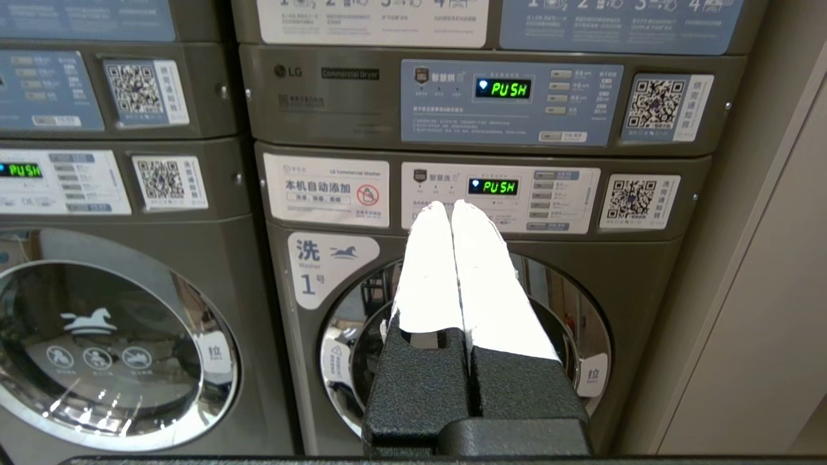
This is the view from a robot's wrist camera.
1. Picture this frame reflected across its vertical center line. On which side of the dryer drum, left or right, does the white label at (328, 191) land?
right
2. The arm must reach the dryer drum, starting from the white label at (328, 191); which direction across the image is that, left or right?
right
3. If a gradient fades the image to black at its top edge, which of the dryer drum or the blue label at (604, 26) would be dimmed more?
the blue label
